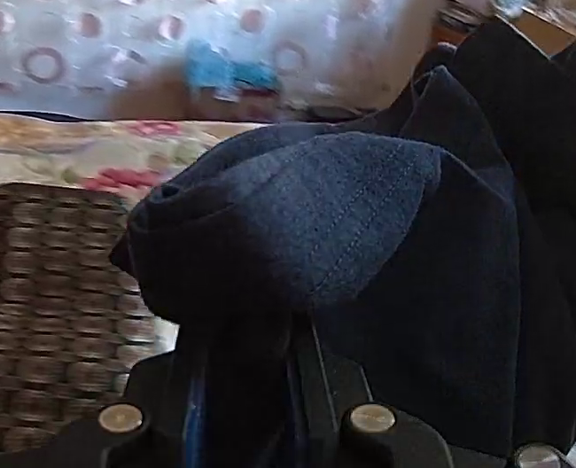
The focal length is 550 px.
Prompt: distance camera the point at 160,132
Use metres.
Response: 1.253 m

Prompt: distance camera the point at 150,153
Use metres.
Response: 1.167 m

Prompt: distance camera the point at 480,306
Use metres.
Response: 0.140 m

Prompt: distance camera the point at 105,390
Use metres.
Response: 0.214 m

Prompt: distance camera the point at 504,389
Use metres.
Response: 0.138 m

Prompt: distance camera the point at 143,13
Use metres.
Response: 1.771 m

